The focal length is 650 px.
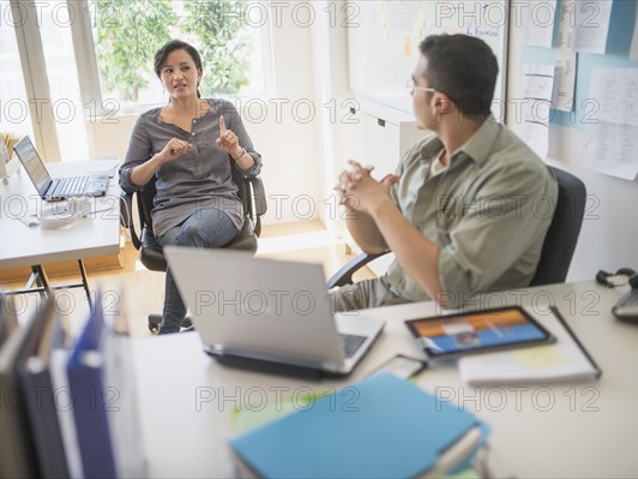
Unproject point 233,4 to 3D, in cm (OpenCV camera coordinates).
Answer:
(-55, -151, 415)

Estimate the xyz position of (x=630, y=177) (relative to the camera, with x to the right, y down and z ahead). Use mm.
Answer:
(841, -169, 1759)

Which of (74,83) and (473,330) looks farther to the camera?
(74,83)

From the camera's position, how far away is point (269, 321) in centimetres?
119

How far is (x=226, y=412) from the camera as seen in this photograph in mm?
1133

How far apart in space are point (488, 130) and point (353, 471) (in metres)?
1.04

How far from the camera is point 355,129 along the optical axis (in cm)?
358

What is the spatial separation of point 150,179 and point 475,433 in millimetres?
2141

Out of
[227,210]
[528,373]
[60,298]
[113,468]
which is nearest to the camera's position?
[113,468]

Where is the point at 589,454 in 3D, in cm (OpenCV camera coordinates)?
(42, 33, 101)

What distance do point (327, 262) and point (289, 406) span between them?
286 cm

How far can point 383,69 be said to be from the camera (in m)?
3.36

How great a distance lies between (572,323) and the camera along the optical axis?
139 centimetres

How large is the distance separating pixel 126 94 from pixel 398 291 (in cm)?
290

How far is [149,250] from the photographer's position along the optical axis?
8.59 ft

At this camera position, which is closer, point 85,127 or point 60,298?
point 60,298

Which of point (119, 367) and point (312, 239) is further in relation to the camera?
point (312, 239)

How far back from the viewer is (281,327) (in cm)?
118

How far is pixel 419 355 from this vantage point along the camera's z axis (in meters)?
1.26

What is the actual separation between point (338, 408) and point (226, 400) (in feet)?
0.83

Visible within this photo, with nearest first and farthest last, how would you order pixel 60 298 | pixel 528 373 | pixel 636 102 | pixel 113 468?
1. pixel 113 468
2. pixel 528 373
3. pixel 636 102
4. pixel 60 298

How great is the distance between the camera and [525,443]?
103 cm

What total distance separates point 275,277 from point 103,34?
3.37m
